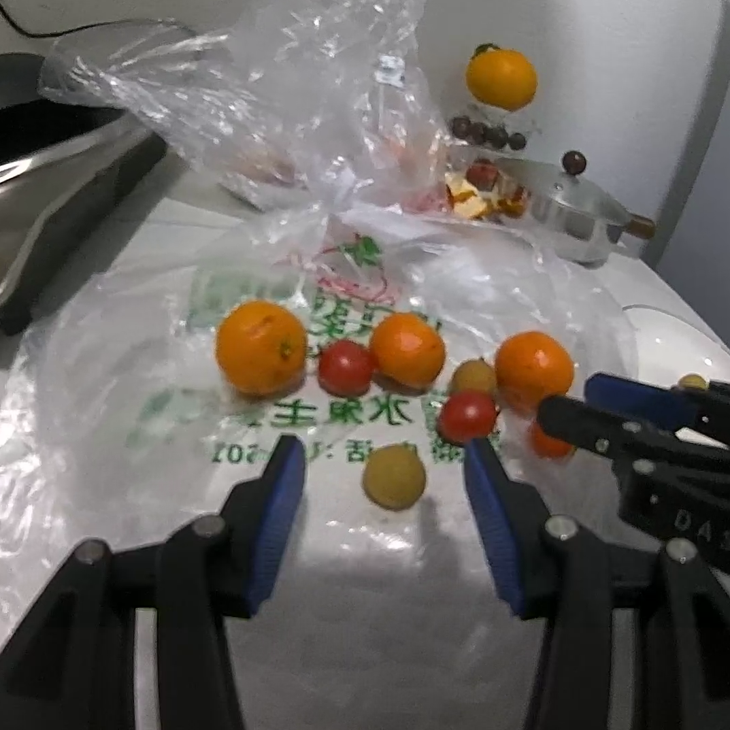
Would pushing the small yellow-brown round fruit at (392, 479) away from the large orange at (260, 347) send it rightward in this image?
yes
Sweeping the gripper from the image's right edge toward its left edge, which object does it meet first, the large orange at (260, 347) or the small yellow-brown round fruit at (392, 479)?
the small yellow-brown round fruit
